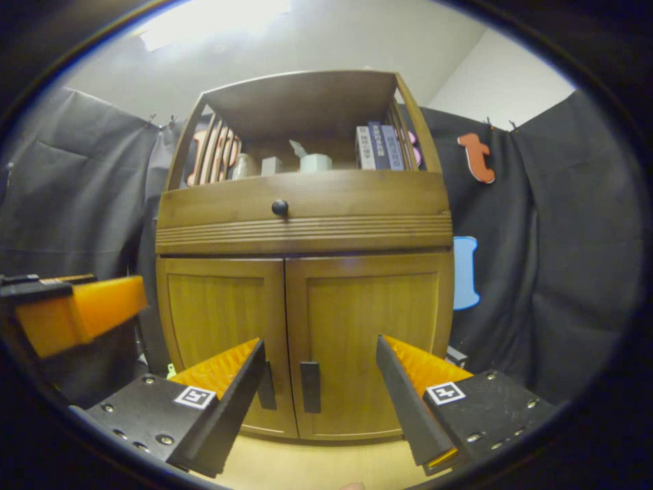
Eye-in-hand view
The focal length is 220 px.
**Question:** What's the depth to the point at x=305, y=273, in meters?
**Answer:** 0.305 meters

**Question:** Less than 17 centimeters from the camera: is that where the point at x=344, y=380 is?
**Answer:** no

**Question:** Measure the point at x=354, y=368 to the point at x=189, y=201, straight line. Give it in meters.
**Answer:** 0.430 meters

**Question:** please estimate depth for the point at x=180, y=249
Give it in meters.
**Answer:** 0.320 meters

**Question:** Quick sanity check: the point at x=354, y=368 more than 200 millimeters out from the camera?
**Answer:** yes

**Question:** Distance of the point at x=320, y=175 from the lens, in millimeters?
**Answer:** 334 millimeters

